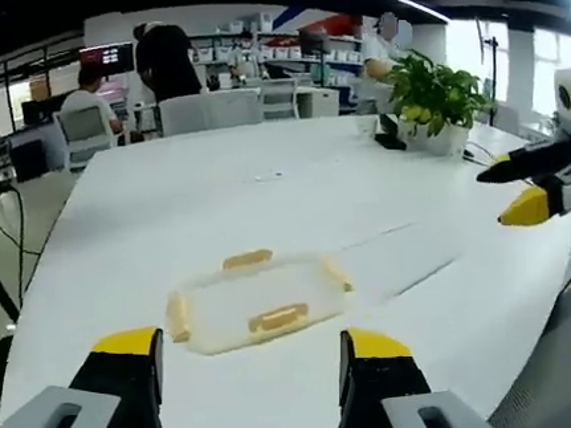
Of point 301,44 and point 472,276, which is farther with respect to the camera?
point 301,44

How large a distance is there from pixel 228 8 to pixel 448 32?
4968 millimetres

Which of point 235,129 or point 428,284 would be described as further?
point 235,129

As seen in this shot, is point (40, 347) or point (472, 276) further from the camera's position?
point (472, 276)

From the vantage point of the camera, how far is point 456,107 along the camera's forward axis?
2.289ft

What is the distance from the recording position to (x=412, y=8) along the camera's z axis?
4.745 m

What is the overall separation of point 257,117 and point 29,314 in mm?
1166

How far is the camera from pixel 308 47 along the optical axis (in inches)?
158.52

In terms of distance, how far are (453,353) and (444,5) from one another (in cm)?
675.3

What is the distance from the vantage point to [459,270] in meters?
0.335

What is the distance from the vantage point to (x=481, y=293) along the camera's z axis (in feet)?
0.957

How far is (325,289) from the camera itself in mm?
318

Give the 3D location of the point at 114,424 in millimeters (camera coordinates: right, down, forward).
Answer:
(-38, 51, 42)

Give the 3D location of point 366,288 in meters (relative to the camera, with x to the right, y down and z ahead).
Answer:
(0.099, 0.089, 0.321)

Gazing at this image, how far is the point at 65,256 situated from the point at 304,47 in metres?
4.664

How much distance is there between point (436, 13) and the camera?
4.336 meters

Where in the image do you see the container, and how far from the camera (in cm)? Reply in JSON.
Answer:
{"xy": [257, 301], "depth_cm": 30.3}

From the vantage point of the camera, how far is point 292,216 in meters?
0.471
